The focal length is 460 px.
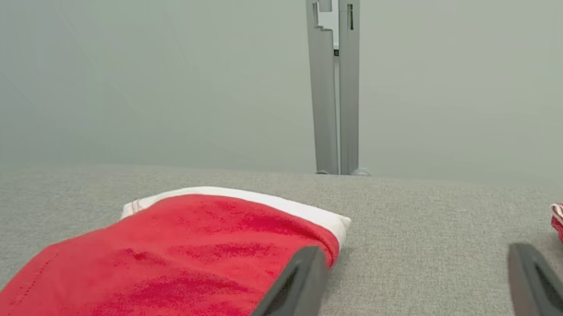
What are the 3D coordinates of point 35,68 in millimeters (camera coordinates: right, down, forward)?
(-383, -137, 862)

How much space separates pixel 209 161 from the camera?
2.779ft

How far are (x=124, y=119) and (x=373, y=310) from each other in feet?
2.23

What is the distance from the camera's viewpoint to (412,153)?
2.478 ft

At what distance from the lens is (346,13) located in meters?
0.70

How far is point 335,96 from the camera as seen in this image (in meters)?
0.76

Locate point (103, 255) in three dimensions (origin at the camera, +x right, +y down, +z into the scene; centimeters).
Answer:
(-9.3, 5.4, 26.8)

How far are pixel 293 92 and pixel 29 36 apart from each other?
419 mm

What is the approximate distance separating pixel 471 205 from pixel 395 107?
14.33 inches

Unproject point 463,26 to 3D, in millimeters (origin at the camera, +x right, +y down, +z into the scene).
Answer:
(266, -196, 658)

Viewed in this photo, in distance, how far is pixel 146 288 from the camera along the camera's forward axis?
245 mm

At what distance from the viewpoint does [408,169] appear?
76.6 cm

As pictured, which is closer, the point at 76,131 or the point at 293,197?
the point at 293,197

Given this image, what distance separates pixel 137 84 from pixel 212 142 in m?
0.14

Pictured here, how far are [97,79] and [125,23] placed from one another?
11.1 centimetres

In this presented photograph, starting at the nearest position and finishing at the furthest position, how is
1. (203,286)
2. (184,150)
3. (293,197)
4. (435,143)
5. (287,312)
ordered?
(287,312) < (203,286) < (293,197) < (435,143) < (184,150)

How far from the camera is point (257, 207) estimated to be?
0.30m

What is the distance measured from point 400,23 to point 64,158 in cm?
63.0

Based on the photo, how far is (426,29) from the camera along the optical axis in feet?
2.22

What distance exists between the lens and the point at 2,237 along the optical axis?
0.39 metres

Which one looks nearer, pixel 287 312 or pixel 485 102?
pixel 287 312

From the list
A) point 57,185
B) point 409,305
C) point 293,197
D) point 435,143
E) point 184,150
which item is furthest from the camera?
point 184,150

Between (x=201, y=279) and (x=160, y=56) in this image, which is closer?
(x=201, y=279)
